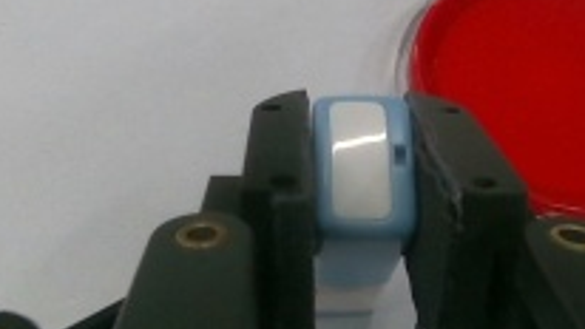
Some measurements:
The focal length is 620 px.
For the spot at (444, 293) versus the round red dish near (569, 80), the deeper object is the round red dish near (569, 80).
